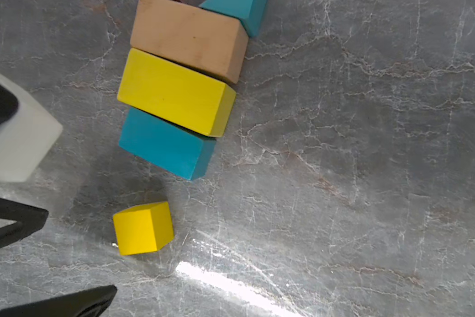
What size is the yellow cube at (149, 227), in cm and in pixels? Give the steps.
True size ~ 3.4 cm
Edges: (116, 233), (171, 224)
Apparent size = sqrt((171 - 116)**2 + (233 - 224)**2) = 56 px
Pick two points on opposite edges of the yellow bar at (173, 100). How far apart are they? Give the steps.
True size ~ 3.0 cm
Edges: (166, 119), (186, 68)
Apparent size = sqrt((186 - 166)**2 + (119 - 68)**2) = 55 px
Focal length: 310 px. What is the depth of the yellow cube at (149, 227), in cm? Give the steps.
Distance from the camera = focal length * true size / apparent size = 310 * 3.4 / 56 = 18.8 cm
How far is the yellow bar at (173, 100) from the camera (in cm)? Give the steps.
Distance from the camera = focal length * true size / apparent size = 310 * 3.0 / 55 = 16.9 cm
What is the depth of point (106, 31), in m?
0.21
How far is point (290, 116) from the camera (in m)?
0.20
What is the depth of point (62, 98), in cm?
21.9
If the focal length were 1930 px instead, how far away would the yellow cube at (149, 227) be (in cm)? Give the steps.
Distance from the camera = focal length * true size / apparent size = 1930 * 3.4 / 56 = 117.2 cm
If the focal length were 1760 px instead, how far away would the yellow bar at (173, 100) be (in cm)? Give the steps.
Distance from the camera = focal length * true size / apparent size = 1760 * 3.0 / 55 = 96.0 cm
